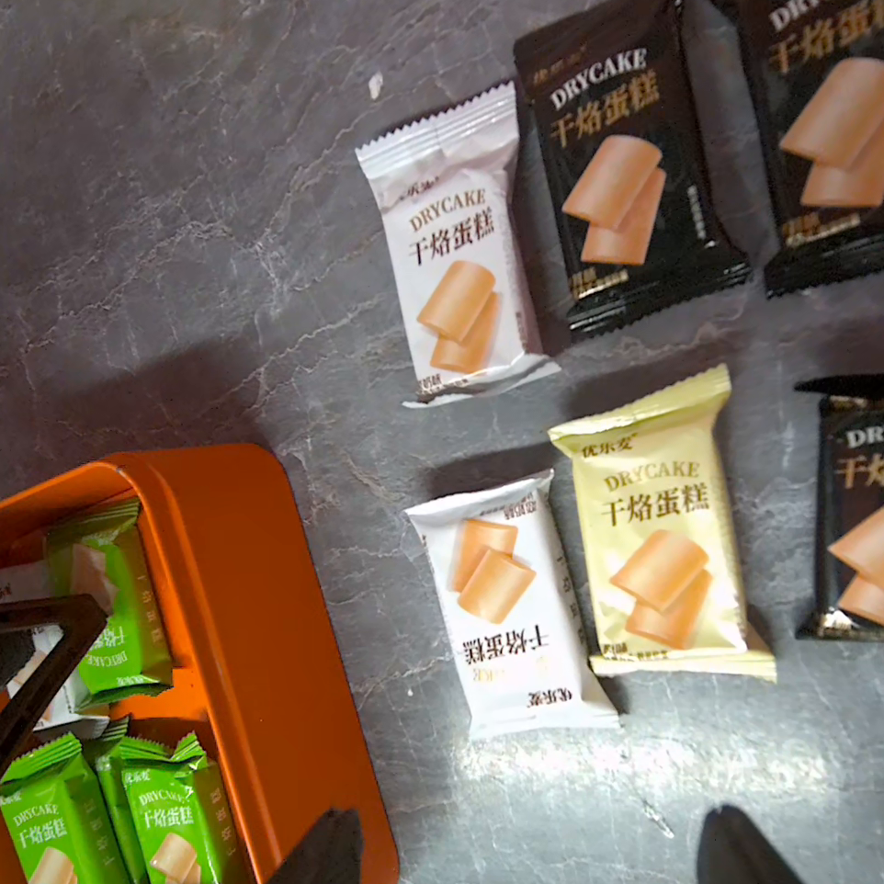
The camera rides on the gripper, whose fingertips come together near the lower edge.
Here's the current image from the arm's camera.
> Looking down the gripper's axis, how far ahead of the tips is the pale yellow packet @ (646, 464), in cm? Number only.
10.5
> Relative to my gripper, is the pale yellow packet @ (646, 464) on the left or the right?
right
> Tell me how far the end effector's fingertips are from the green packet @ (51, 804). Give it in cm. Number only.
28.2
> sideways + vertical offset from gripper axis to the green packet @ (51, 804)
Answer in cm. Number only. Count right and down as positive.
(-20.8, 14.6)
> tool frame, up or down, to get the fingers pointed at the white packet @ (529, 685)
down
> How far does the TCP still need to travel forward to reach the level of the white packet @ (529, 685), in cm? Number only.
9.5
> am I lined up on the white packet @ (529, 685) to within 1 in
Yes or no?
no
